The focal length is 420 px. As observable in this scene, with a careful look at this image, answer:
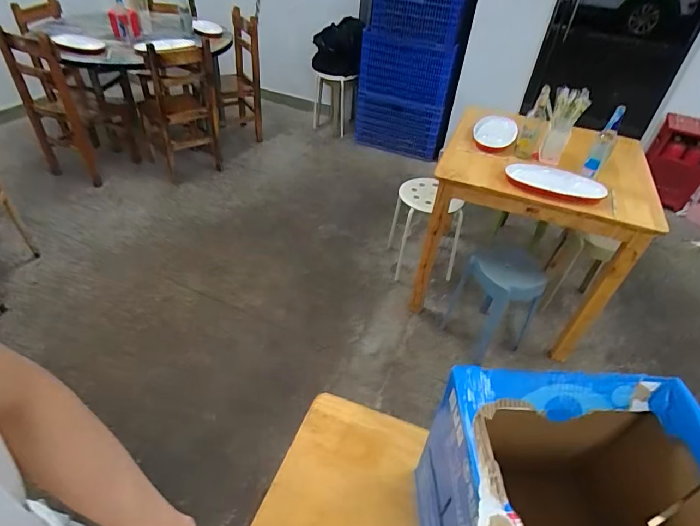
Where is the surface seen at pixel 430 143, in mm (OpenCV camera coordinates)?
(542, -802, 2826)

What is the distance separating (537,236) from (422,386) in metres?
1.031

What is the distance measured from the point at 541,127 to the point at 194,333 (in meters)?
1.634

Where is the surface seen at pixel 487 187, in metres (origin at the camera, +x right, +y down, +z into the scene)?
(0.468, -0.258, 1.432)

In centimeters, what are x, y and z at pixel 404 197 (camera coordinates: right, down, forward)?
(24.3, -29.4, 187.8)

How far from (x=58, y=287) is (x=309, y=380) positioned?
4.088 ft

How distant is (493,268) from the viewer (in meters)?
1.586

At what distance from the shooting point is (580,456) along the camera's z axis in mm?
661

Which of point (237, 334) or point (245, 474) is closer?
point (245, 474)

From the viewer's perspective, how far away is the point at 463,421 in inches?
19.54

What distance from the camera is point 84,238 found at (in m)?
2.207

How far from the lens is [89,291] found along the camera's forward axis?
191.8cm

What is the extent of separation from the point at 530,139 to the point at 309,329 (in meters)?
1.187

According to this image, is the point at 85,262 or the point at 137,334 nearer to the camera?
the point at 137,334

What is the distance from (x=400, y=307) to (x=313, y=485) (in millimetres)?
1242

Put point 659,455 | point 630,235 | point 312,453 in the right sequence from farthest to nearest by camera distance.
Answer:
point 630,235, point 312,453, point 659,455

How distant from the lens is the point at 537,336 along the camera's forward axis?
200.0cm

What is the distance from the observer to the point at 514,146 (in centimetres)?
158.9

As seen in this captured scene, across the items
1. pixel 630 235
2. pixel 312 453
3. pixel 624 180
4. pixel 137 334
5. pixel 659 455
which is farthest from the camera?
pixel 137 334

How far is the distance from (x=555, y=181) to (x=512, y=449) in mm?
1023

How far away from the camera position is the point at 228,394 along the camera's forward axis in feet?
5.183

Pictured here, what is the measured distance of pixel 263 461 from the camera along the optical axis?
4.704 ft

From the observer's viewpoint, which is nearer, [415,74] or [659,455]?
[659,455]
